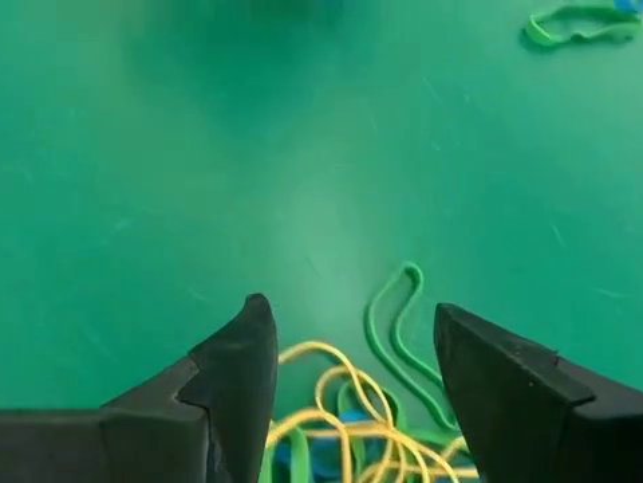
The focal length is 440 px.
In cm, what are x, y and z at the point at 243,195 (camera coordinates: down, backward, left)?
(-2.1, -19.7, 3.5)

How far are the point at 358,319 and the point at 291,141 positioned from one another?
0.089m

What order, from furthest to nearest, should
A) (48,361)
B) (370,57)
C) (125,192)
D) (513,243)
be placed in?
(370,57) > (513,243) > (125,192) > (48,361)

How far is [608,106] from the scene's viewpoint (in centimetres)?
24.7

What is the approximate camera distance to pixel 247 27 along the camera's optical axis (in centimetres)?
22.5

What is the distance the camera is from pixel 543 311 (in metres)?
0.202

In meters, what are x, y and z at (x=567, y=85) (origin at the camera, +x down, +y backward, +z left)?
(-0.089, -0.247, -0.140)

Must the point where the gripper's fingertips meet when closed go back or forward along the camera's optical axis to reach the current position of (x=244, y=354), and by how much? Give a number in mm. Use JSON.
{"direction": "back", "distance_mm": 34}

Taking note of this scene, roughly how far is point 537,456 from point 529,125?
0.686ft

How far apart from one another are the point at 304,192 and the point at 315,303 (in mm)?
52

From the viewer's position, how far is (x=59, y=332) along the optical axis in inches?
6.63

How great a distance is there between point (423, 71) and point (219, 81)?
10.8 cm

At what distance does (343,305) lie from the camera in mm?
189

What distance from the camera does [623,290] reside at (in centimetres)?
21.3

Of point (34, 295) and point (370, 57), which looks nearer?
point (34, 295)

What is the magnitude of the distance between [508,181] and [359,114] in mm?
83

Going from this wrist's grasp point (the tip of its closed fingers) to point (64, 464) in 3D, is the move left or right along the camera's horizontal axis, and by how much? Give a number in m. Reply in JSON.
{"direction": "left", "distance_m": 0.031}

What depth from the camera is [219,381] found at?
0.065 meters

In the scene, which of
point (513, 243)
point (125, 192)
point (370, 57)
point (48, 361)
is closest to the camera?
point (48, 361)

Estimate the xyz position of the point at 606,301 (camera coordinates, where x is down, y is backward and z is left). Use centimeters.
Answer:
(2.9, -20.9, -13.7)

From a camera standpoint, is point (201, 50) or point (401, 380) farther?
point (201, 50)

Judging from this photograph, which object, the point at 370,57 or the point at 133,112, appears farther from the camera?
the point at 370,57

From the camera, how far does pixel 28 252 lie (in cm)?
17.5

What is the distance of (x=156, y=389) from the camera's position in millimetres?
62

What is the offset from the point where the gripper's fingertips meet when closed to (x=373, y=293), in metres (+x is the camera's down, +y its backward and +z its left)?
(0.004, -0.083, -0.012)

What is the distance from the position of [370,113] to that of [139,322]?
145mm

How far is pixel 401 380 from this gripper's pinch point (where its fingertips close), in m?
0.084
